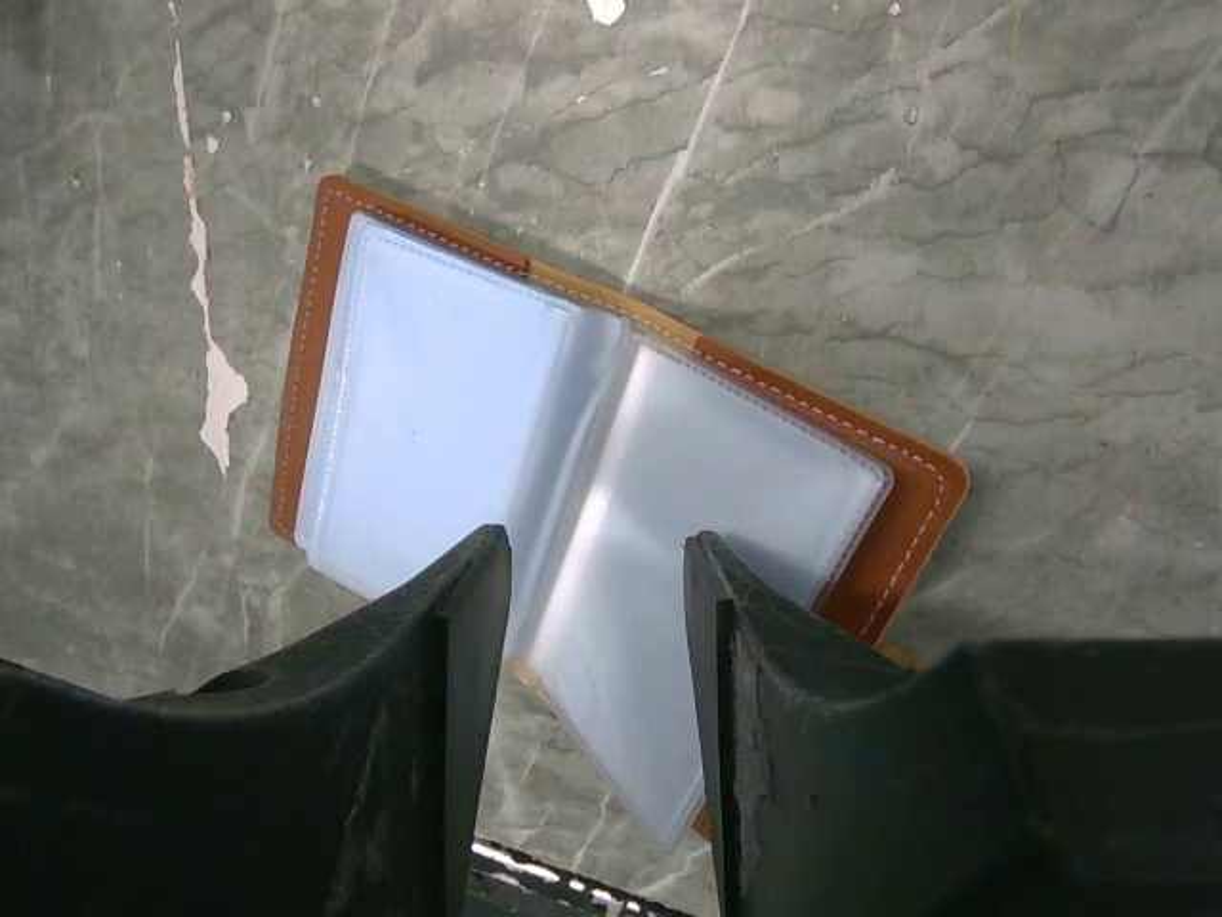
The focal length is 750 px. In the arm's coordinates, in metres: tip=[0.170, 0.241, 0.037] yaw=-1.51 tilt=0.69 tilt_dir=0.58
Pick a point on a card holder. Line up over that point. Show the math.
Card holder: at (472, 386)
Where the gripper would land: (641, 508)
Offset right in the image ≈ -0.041 m
Offset up in the image ≈ 0.024 m
Image right, in the arm's axes = (cos(yaw), sin(yaw)) = (cos(-1.51), sin(-1.51)) = (0.061, -0.998)
Image up, in the arm's axes = (-sin(yaw), cos(yaw)) = (0.998, 0.061)
Move = offset right × image right + offset up × image up = -0.041 × (0.061, -0.998) + 0.024 × (0.998, 0.061) = (0.021, 0.042) m
Target = tip + move = (0.170, 0.241) + (0.021, 0.042) = (0.191, 0.283) m
Distance to move = √(0.021² + 0.042²) = 0.047 m
Lined up before moving (within 0.02 m)? 0.047 ≥ 0.02, so no
